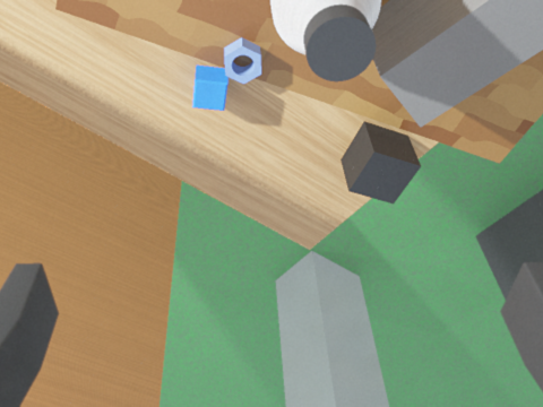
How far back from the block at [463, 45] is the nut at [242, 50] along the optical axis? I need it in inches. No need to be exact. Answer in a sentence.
Seen from the camera, the nut at [242, 50] lies further off than the block at [463, 45] by about 2 in.
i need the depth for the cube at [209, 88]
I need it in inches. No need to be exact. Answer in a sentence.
The cube at [209, 88] lies at roughly 15 in from the camera.
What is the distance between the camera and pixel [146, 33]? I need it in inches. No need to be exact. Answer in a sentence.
Pixel [146, 33] sits 15 in from the camera.
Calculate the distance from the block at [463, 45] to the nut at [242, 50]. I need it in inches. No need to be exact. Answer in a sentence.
From the block at [463, 45] to the nut at [242, 50] it is 6 in.
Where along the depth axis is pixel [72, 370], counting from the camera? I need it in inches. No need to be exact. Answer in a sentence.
Pixel [72, 370] has a depth from the camera of 25 in.
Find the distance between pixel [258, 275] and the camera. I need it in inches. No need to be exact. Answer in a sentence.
Pixel [258, 275] appears at a camera distance of 78 in.
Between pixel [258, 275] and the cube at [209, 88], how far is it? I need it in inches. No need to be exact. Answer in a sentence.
The distance from the cube at [209, 88] to pixel [258, 275] is 64 in.
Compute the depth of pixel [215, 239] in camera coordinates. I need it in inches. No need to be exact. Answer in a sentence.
From where the picture was taken, pixel [215, 239] is about 73 in away.
